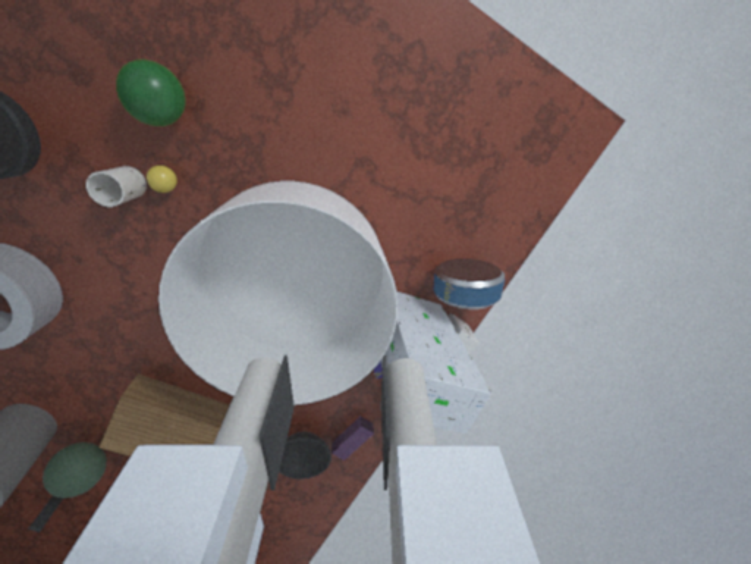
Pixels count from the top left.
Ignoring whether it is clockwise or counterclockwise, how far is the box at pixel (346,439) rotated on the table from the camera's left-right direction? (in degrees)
48
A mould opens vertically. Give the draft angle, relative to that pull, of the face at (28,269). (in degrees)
0
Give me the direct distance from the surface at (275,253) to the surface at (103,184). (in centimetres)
18.9
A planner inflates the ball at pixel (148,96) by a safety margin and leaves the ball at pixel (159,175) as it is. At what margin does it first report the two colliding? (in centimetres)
4.2
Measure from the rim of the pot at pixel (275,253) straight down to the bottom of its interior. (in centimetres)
10.8
